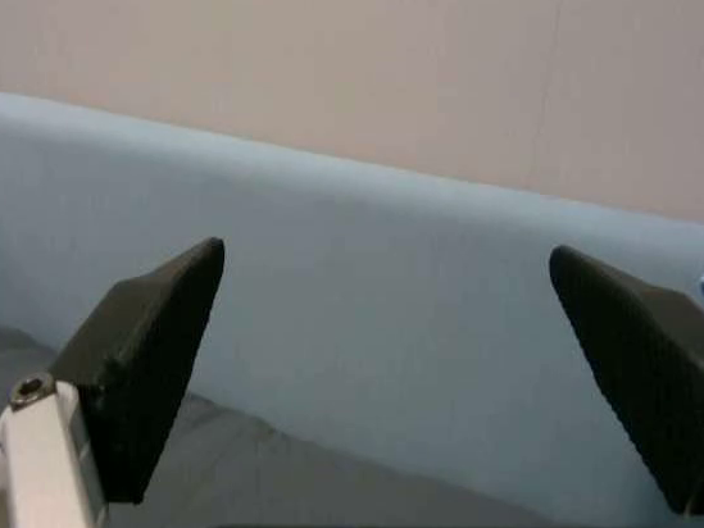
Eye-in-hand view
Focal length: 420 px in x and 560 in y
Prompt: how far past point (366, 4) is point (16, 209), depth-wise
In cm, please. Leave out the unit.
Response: 11.2

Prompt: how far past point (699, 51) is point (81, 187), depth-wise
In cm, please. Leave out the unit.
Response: 14.4

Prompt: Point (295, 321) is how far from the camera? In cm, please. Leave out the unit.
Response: 72.6

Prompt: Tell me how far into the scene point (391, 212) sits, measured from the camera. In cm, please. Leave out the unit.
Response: 66.0

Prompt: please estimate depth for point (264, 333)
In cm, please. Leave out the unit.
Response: 74.4

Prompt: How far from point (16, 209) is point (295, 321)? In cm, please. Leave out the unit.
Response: 60.4

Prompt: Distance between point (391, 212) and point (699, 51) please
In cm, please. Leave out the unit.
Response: 50.6

